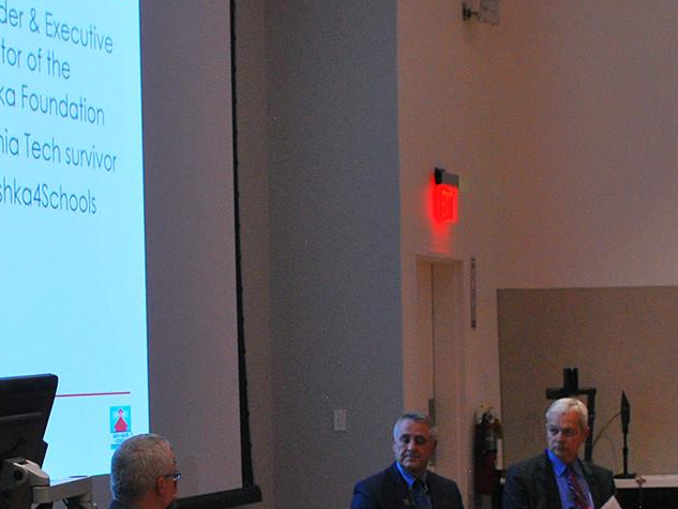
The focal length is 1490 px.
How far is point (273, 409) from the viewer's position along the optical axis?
8.12 meters

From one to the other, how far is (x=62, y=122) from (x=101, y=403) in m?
1.12

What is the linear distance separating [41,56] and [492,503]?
4547 millimetres

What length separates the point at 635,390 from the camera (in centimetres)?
982

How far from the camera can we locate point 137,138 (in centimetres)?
640

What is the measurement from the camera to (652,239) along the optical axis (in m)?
9.90

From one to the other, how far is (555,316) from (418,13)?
2.43 meters

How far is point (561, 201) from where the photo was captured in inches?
393

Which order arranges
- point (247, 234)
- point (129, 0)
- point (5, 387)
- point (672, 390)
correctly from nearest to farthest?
point (5, 387)
point (129, 0)
point (247, 234)
point (672, 390)

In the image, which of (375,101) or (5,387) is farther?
(375,101)

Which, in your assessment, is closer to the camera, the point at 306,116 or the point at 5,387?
the point at 5,387

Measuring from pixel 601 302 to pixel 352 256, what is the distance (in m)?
2.42

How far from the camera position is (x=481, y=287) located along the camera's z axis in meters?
9.45

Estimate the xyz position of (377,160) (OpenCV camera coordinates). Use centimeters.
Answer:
(20, -50, 811)

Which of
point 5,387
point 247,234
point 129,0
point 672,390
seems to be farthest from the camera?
point 672,390

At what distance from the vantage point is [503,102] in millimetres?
10078

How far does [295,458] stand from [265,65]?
2.14m

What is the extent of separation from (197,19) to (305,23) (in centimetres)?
127

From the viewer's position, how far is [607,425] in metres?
9.73

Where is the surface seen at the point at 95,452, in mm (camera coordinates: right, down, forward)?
(-960, 781, 5815)

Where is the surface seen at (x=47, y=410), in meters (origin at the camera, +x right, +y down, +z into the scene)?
(-0.55, 0.29, 2.75)

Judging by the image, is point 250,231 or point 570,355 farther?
point 570,355

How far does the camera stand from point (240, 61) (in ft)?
25.9
